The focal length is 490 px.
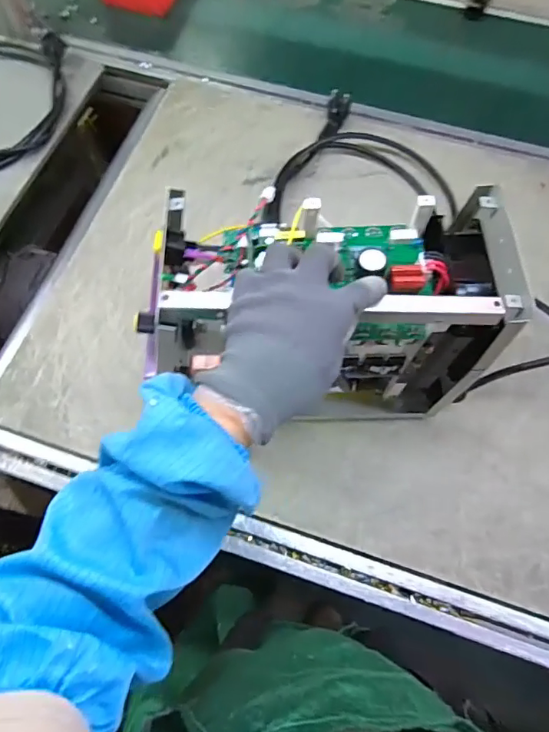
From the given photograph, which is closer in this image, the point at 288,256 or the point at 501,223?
the point at 288,256

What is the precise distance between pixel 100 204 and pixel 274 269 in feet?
1.532

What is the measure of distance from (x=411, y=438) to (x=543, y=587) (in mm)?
192

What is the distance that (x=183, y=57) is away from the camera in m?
0.854

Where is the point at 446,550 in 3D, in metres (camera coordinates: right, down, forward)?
(0.181, 0.193, 0.530)

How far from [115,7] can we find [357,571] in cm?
99.6

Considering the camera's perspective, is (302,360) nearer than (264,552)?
Yes

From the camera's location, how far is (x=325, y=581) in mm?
522

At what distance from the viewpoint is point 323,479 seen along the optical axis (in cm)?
55.9

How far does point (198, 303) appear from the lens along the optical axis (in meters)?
0.370

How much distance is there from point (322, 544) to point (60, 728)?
1.136 ft

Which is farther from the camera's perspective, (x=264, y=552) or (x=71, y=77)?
(x=71, y=77)

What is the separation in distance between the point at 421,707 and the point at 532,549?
0.307m

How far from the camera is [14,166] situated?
71.6cm

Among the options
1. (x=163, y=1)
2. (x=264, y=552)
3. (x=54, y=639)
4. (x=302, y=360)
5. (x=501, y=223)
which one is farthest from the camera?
(x=163, y=1)

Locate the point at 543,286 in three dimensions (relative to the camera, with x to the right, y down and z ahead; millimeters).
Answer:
(361, -108, 667)

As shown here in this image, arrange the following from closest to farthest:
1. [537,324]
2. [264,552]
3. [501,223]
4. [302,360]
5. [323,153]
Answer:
[302,360]
[501,223]
[264,552]
[537,324]
[323,153]

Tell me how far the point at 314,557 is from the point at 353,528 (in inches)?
2.04

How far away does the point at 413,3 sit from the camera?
89.0 centimetres

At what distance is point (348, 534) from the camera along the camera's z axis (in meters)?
0.534

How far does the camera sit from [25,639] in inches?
9.63

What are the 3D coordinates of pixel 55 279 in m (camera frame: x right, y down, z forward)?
(-0.295, -0.116, 0.659)

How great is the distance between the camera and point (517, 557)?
529 mm
